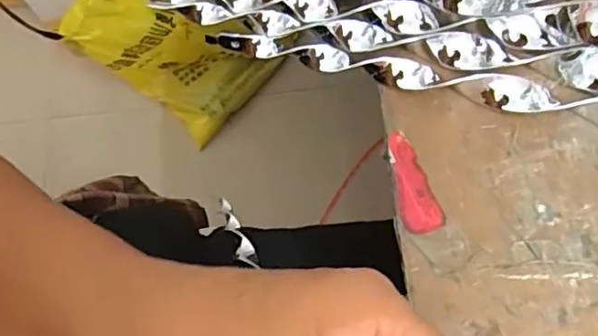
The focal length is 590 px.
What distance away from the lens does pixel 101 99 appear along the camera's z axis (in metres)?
1.11

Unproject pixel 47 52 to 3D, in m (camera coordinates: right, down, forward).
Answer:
(-0.465, -0.216, 1.123)

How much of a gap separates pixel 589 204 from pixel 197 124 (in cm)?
85.9

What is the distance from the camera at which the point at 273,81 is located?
112.2 cm

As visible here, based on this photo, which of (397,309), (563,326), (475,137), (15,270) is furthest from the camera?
(475,137)

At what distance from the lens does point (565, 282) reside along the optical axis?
0.830ft

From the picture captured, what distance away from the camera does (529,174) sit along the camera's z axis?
0.27 m

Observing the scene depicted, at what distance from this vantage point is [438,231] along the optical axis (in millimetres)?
264

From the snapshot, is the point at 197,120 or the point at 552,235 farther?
the point at 197,120

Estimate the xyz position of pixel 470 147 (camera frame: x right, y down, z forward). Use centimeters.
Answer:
(8.1, -1.0, 27.5)

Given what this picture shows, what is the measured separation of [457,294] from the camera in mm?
256

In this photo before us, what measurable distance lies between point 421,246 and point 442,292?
2.2cm

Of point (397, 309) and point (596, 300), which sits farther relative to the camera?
point (596, 300)

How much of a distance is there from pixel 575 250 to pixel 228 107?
2.792ft

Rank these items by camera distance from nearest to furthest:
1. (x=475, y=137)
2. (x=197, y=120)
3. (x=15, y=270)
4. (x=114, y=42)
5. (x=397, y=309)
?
1. (x=397, y=309)
2. (x=15, y=270)
3. (x=475, y=137)
4. (x=114, y=42)
5. (x=197, y=120)

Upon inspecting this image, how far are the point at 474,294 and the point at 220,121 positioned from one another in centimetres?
84.5

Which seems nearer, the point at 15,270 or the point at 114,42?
the point at 15,270

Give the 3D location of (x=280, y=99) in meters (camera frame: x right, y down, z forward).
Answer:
(-0.035, -0.131, 1.129)

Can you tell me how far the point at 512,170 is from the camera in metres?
0.27

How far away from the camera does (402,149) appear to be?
0.28 metres

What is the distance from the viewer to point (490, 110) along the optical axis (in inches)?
10.99

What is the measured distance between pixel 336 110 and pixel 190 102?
0.887 ft

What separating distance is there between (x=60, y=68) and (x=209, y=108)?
304mm
